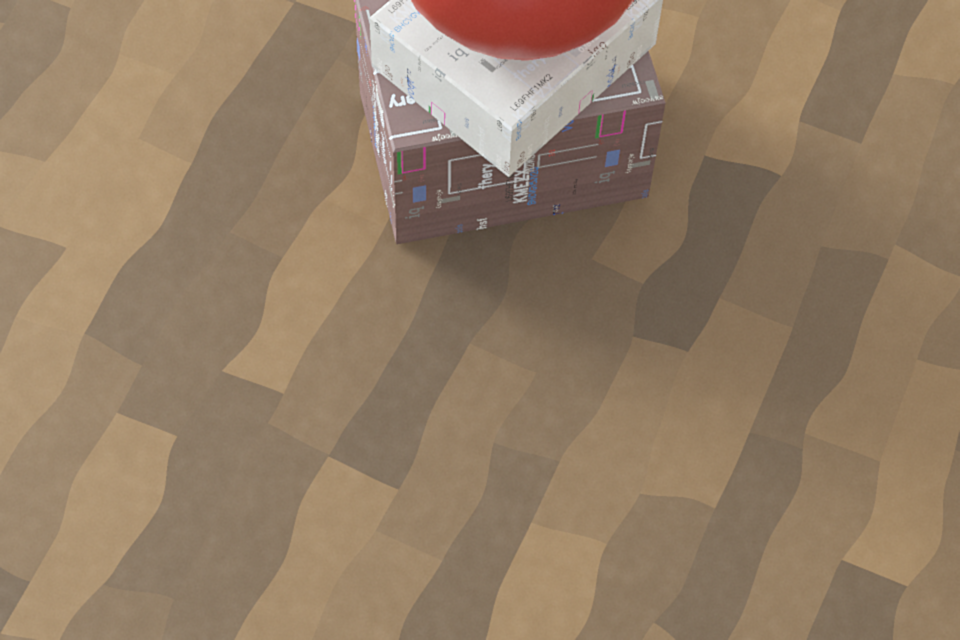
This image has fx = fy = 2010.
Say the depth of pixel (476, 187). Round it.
0.65 metres
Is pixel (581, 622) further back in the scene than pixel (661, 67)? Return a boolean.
false
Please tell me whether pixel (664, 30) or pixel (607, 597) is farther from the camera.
pixel (664, 30)
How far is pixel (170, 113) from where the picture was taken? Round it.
0.69 metres
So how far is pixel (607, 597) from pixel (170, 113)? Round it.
0.23 metres
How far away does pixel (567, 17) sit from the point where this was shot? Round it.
0.56 metres
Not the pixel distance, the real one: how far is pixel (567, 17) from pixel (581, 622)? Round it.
0.18 metres
